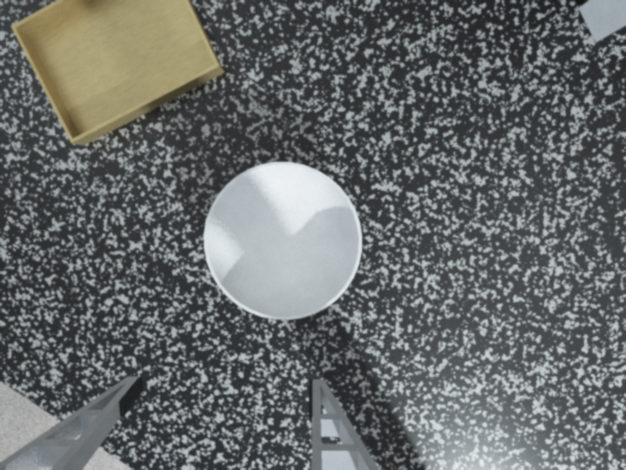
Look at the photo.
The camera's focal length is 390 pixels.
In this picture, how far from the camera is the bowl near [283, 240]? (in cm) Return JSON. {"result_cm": 45.9}
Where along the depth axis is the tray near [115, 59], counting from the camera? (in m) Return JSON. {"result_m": 0.446}
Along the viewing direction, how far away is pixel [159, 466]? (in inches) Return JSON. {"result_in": 19.7}
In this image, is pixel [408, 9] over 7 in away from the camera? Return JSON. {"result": true}
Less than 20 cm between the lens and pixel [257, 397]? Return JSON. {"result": false}
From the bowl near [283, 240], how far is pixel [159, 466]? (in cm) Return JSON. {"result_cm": 33.8}
